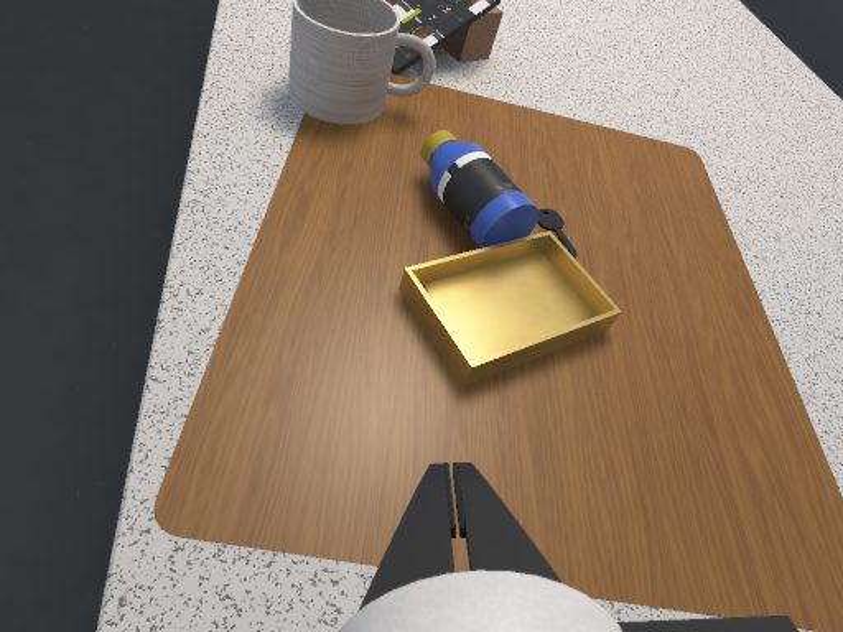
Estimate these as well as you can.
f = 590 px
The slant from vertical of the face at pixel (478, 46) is 0 deg.
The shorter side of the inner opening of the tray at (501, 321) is 8 cm.
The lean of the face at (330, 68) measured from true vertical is 0 deg.
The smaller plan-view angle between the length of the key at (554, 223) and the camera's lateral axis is 68 deg.
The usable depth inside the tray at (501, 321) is 2 cm.
